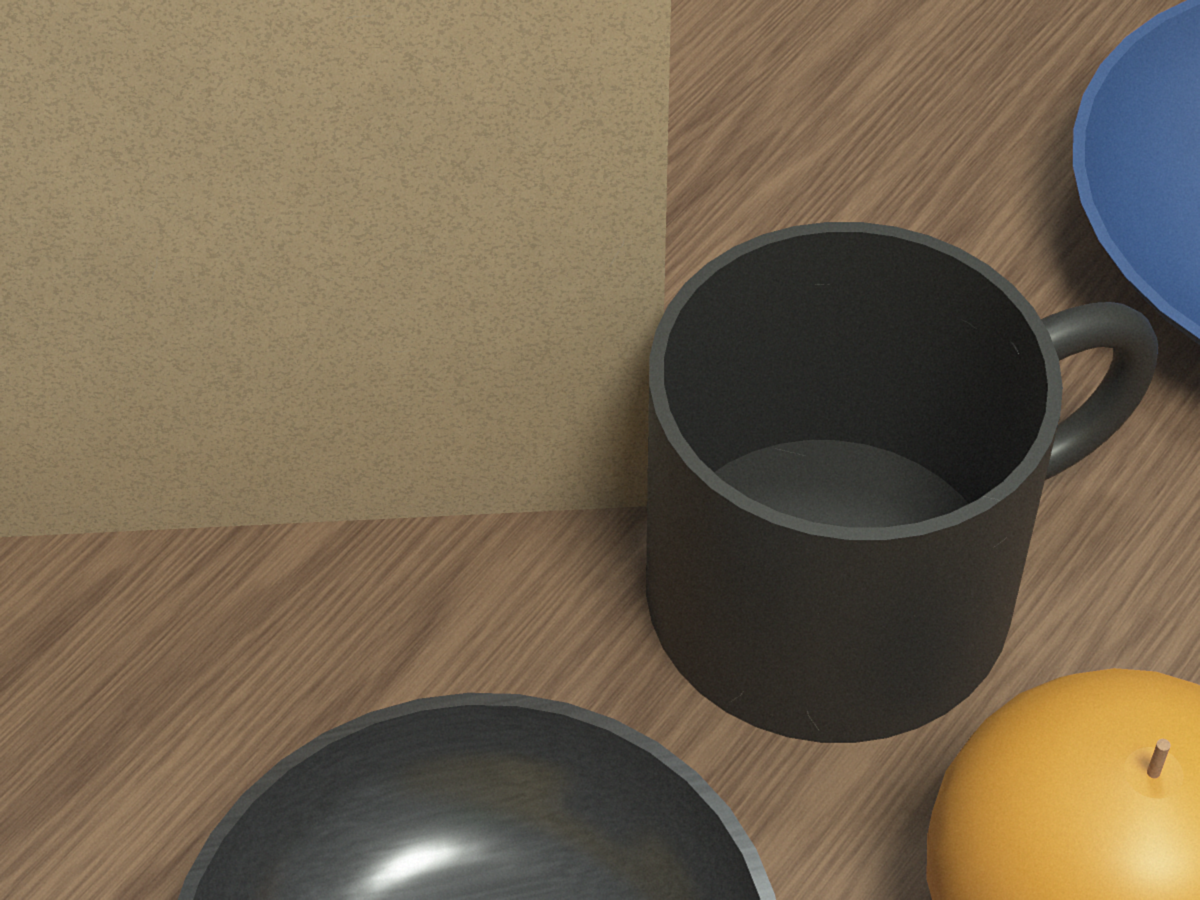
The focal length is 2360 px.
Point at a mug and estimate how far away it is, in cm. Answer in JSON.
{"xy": [861, 435], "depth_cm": 57.0}
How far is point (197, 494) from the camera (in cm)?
55.3
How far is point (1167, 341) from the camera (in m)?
0.597
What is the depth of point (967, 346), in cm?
52.6
